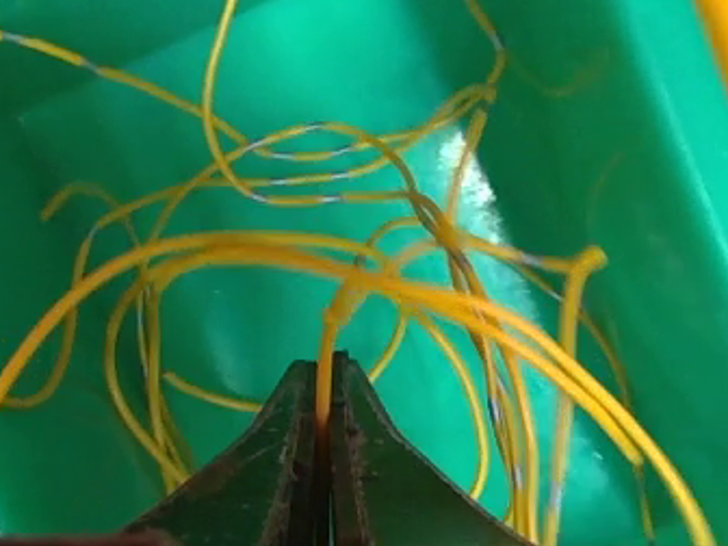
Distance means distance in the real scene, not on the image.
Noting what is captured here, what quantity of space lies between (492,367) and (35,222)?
0.326 feet

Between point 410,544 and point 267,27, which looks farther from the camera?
point 267,27

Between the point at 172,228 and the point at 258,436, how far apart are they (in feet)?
0.29

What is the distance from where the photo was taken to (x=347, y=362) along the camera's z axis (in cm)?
14.1

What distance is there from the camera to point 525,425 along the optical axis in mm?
188

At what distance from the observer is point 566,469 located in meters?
0.19

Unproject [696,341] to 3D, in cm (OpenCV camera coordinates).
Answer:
(5.2, 1.1, 13.3)

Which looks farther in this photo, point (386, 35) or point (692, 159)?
point (386, 35)

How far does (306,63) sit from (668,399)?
0.327 ft

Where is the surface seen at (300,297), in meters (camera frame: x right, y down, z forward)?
(-0.014, 0.005, 0.188)

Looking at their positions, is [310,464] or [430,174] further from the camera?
[430,174]

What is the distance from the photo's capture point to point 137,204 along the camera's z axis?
0.599ft

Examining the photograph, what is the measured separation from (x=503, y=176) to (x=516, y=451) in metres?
0.06

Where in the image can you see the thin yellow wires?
(306, 256)

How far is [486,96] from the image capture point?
0.592 feet

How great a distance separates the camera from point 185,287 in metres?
0.19

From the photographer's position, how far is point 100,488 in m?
0.15

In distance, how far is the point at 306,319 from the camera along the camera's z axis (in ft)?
0.62

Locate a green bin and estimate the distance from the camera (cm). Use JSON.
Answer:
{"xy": [674, 235], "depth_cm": 12.2}
